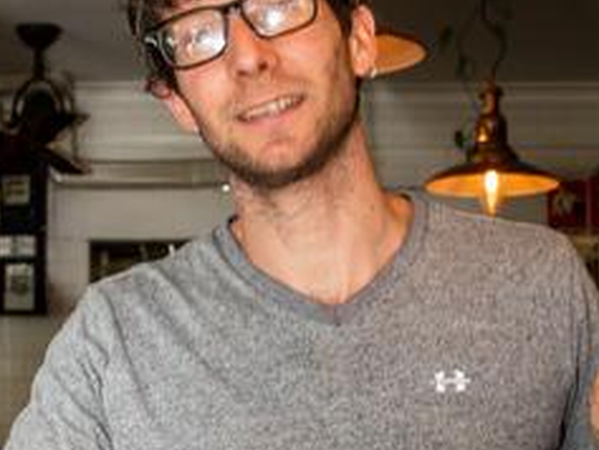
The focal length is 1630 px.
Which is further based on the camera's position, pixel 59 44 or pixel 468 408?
pixel 59 44

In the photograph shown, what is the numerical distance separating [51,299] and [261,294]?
632cm

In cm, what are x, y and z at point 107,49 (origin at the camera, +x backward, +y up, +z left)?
(-706, 77, 84)

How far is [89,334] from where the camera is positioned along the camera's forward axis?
5.34 feet

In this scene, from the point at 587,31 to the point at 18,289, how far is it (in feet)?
9.49

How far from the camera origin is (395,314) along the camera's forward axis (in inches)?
62.7

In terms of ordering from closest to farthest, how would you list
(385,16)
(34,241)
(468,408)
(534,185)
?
(468,408), (534,185), (385,16), (34,241)

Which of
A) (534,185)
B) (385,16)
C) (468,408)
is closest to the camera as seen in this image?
(468,408)

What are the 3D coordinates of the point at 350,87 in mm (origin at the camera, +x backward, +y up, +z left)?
(-1652, 140, -51)

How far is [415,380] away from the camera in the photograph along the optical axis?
1.55 metres

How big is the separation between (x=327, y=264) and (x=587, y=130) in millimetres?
6538

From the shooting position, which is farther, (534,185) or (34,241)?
(34,241)

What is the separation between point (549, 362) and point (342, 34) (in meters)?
0.39

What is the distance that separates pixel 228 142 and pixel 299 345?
21 centimetres

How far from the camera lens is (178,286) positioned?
166 centimetres

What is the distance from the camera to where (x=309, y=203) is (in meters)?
1.62

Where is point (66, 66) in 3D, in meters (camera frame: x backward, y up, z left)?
(-7.46, 0.73, 1.07)

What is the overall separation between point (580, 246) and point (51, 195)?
8.51 ft

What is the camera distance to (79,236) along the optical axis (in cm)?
787

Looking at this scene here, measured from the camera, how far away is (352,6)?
5.54 feet

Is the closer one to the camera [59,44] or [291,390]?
[291,390]

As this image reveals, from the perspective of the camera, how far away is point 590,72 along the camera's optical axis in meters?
7.56

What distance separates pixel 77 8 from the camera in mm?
6341
